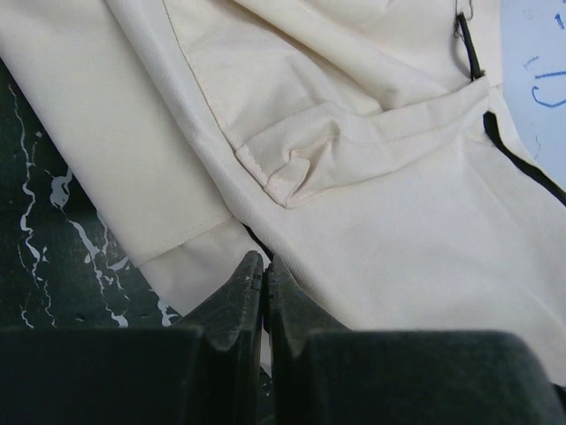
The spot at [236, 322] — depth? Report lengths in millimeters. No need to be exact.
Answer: about 80mm
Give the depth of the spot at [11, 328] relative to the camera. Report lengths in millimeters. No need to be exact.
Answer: about 244mm
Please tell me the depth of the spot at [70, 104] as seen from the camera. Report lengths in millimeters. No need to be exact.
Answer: about 170mm
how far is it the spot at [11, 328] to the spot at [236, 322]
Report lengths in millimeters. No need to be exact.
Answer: about 242mm
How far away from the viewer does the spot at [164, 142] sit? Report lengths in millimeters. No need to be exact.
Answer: about 178mm
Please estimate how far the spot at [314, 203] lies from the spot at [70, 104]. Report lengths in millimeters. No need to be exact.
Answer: about 125mm
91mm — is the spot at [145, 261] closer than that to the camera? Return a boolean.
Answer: false
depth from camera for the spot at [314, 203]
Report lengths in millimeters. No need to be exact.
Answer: about 202mm
